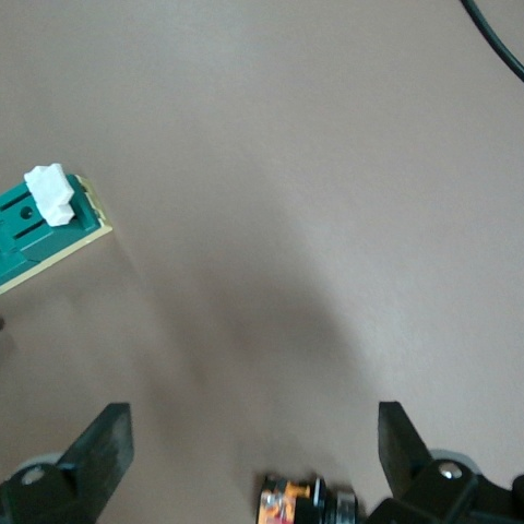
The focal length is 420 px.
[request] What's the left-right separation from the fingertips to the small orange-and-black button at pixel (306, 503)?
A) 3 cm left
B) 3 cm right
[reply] B
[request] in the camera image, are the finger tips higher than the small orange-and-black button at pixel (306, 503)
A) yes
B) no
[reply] A
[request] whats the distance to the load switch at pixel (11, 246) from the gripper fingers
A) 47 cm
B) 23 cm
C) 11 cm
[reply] B
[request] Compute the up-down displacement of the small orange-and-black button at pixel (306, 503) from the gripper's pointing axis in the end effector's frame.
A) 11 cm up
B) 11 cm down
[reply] B
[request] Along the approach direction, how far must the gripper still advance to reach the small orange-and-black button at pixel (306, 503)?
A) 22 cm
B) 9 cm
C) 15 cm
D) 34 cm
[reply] B
